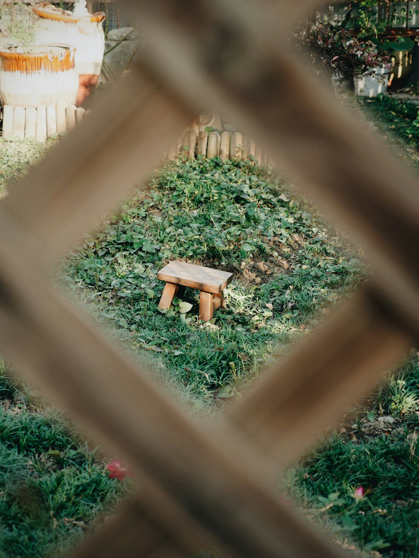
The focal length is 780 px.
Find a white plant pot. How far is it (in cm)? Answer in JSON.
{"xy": [76, 37], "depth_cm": 483.9}
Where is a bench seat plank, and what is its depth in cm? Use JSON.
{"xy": [195, 276], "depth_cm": 274.8}
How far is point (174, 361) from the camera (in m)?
2.547
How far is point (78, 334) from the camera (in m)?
1.668
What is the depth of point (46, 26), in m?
4.808
